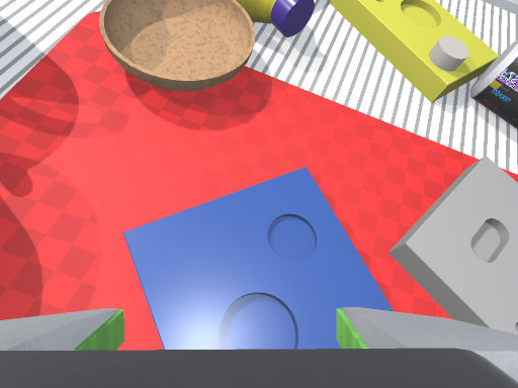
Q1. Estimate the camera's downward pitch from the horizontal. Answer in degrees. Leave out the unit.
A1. 61

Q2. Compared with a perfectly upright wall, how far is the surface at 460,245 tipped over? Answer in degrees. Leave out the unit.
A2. 90

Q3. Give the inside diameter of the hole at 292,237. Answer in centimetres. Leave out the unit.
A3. 3

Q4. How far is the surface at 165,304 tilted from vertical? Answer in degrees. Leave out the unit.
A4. 90

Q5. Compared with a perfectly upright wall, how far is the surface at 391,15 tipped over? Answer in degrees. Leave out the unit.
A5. 90

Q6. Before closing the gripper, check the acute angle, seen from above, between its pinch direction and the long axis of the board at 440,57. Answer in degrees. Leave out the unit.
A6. 55

